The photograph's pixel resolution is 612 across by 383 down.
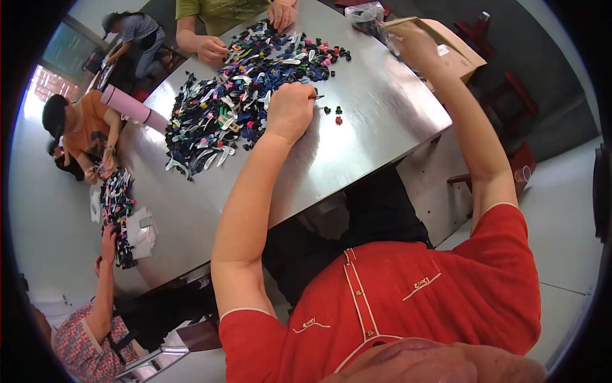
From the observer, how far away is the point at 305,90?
0.981 feet

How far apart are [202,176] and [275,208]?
0.20 metres

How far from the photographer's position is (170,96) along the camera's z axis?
47.8cm

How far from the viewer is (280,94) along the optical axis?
0.30 m

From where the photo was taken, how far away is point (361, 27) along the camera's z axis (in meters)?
0.38

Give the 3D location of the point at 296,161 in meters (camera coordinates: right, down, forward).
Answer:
(-0.027, -0.062, 0.376)

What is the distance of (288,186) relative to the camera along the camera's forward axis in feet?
1.22

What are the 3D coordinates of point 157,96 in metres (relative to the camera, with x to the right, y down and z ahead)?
(-0.597, -0.380, 0.514)

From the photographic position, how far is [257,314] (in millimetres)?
221

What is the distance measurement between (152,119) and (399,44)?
2.544ft

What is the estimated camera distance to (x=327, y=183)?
35.8 centimetres

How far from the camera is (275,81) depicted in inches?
15.03

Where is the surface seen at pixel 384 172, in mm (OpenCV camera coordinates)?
(193, -55, 486)

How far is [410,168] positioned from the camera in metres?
1.14
